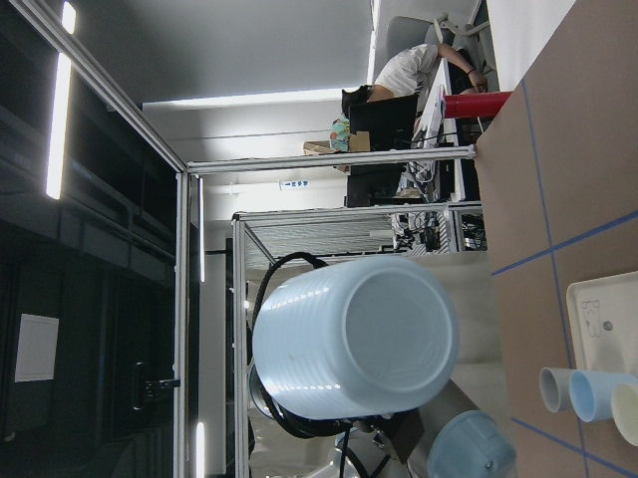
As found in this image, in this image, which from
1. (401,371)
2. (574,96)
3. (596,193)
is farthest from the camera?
(574,96)

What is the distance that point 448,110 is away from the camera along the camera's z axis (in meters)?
1.292

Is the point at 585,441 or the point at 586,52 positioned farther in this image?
the point at 585,441

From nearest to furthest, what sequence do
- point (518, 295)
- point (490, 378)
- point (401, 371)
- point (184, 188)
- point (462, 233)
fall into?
point (401, 371)
point (518, 295)
point (184, 188)
point (490, 378)
point (462, 233)

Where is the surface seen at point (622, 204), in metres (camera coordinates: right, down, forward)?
(0.469, -0.051, 0.714)

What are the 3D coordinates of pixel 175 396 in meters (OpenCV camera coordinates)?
(-0.412, 0.456, 1.316)

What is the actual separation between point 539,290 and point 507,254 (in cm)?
19.5

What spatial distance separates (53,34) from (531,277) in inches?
42.59

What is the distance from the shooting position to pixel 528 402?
1.125m

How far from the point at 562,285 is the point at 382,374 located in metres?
0.801

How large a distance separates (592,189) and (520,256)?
353 millimetres

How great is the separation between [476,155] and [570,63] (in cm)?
58.4

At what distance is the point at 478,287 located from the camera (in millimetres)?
1896

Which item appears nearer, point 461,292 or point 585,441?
point 585,441

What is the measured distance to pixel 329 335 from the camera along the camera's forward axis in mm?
260

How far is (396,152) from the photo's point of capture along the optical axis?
1416 mm

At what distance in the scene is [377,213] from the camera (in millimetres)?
2111

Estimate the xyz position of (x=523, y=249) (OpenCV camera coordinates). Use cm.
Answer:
(48.8, 2.9, 110.5)

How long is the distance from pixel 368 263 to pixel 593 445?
0.820 metres

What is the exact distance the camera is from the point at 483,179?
136.9cm

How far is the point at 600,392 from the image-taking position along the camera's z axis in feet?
2.185

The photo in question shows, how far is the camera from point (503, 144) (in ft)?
3.904
